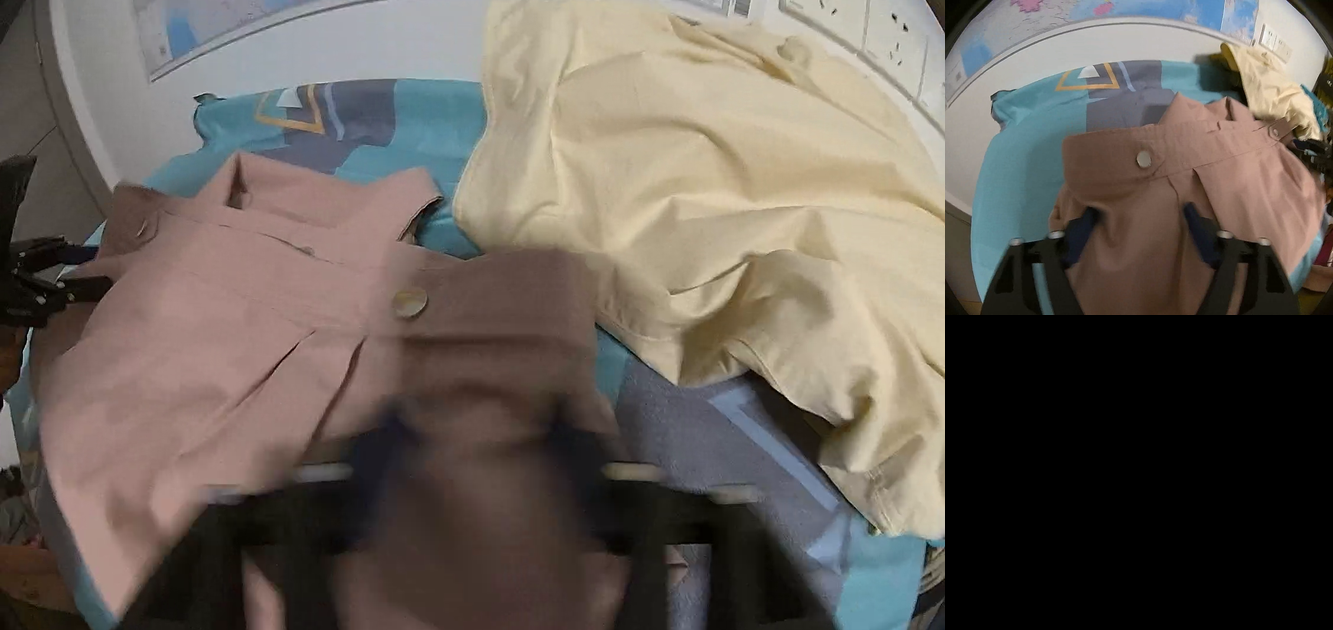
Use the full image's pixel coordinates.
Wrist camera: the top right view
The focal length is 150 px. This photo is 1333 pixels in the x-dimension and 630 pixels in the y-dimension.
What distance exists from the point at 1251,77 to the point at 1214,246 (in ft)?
1.074

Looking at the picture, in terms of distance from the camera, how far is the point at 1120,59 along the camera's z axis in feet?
0.858

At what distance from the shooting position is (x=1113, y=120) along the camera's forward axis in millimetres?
216

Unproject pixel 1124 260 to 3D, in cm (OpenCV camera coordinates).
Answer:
(-1.0, 6.1, 8.8)

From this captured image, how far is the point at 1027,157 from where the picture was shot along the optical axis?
180 millimetres

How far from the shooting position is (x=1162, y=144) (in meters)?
0.119

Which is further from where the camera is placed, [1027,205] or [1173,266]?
[1027,205]

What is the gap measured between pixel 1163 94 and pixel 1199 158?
19.7 centimetres

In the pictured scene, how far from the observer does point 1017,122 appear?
0.847ft

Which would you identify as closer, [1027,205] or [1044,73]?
[1027,205]

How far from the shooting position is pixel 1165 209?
0.349 feet

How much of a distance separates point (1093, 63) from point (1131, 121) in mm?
184

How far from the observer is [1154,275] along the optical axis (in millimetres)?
85

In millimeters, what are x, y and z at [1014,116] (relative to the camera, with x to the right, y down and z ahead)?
(-305, -132, 257)

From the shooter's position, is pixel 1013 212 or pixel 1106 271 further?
pixel 1013 212

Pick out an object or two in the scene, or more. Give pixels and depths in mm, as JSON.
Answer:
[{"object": "dusty-pink garment", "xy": [1224, 175], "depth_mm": 121}]

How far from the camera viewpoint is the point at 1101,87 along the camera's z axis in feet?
0.923

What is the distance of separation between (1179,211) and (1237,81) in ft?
1.212
